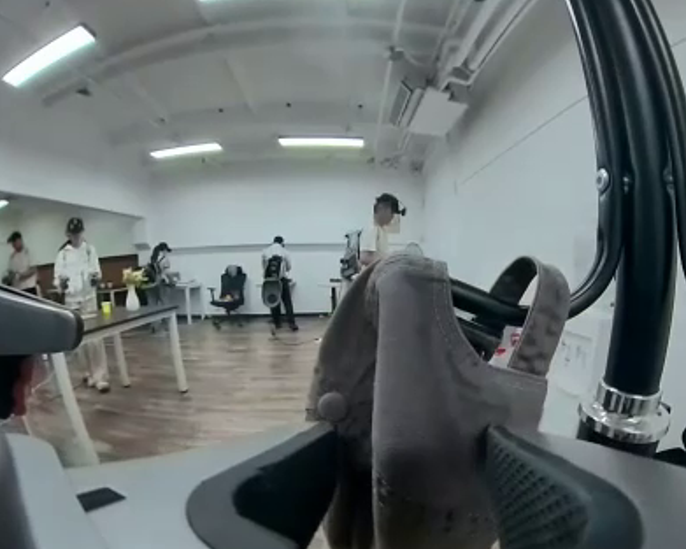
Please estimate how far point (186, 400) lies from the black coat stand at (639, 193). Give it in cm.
Approximately 297.5 cm.
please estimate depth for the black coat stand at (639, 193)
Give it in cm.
Approximately 7.2 cm.
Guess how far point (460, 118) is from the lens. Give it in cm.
Approximately 324.7 cm.
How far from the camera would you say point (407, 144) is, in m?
Approximately 4.495 m.
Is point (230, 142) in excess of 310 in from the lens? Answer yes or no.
No.
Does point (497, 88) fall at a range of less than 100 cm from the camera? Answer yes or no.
No.
